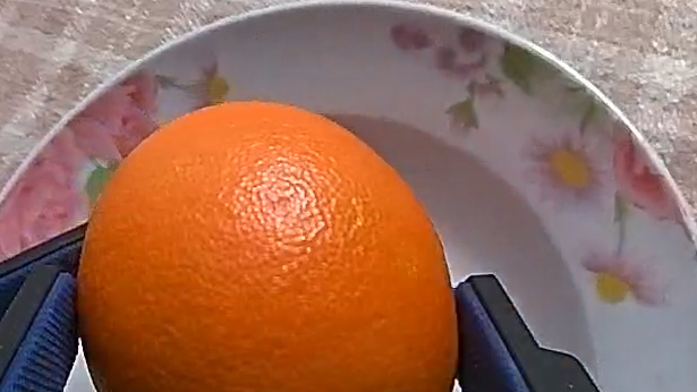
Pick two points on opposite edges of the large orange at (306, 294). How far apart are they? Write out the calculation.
Real span ≈ 6.0 cm
Endpoints: (76, 296), (452, 294)
Apparent span = √((452 − 76)² + (296 − 294)²) = 376 px
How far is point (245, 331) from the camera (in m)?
0.091
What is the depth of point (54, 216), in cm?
17.8
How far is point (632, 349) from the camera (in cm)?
10.9
